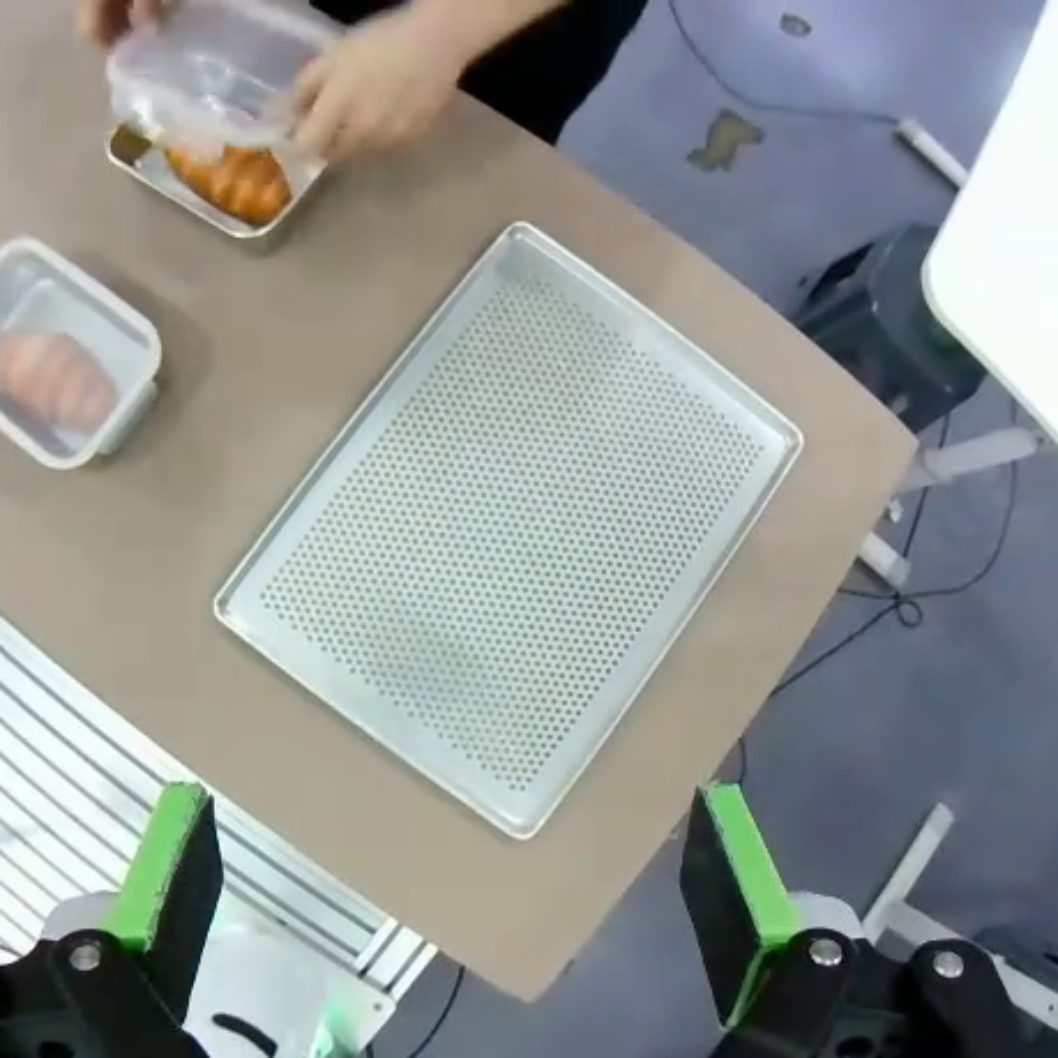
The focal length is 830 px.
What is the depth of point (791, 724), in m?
1.54
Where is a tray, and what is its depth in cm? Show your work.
Location: (517, 519)
Opposite edges: (364, 731), (667, 323)
Span in pixels = sqrt((667 - 364)^2 + (731 - 323)^2) = 508 px
Real span: about 41.2 cm
Distance = focal length * real span / span in pixels = 830 * 41.2 / 508 = 67.3 cm
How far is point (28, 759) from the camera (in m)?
0.75
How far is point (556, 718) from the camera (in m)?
0.64
